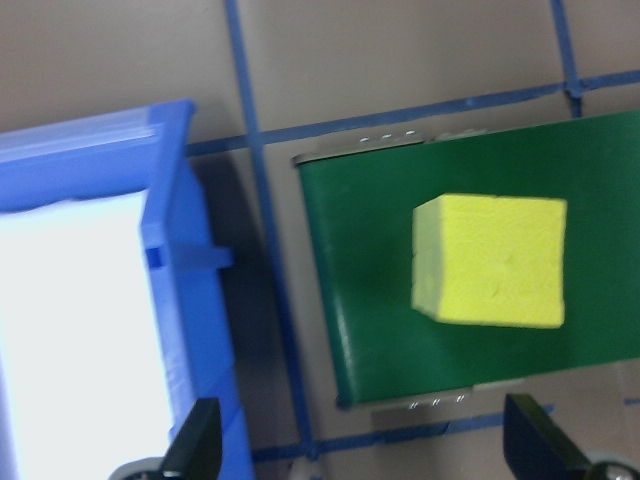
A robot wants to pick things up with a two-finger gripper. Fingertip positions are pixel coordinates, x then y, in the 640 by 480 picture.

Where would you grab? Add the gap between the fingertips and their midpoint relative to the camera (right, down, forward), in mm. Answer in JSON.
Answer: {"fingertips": [[465, 332], [495, 188]], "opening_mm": 82, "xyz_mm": [87, 11, 257]}

